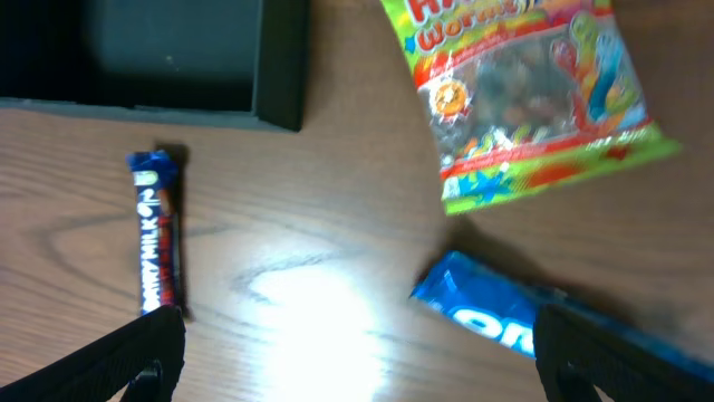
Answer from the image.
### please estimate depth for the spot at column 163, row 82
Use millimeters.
291 millimeters

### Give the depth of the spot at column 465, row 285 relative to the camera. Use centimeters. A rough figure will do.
23 centimeters

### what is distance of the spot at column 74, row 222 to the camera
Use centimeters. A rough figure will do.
31 centimeters

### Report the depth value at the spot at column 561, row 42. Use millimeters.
222 millimeters

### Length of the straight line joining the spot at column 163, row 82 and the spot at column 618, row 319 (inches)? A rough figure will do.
15 inches

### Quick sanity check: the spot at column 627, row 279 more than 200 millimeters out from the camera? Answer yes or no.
Yes

